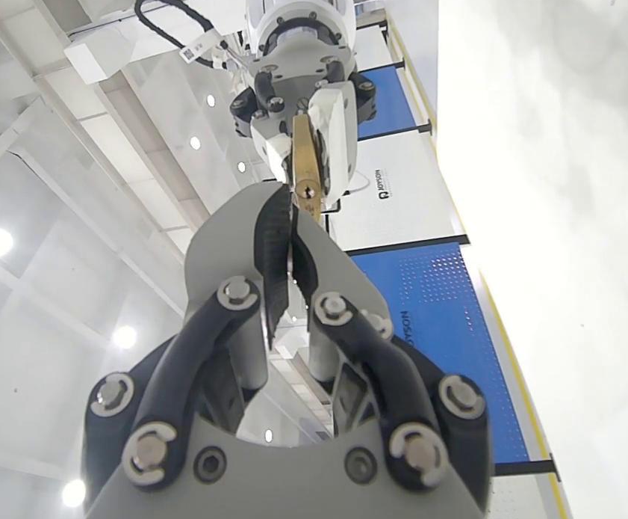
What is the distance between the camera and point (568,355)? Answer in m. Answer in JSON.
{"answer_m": 0.374}

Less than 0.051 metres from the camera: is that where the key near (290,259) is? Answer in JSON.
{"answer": false}

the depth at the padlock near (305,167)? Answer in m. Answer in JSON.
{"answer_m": 0.154}

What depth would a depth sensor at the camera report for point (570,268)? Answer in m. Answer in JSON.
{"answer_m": 0.342}

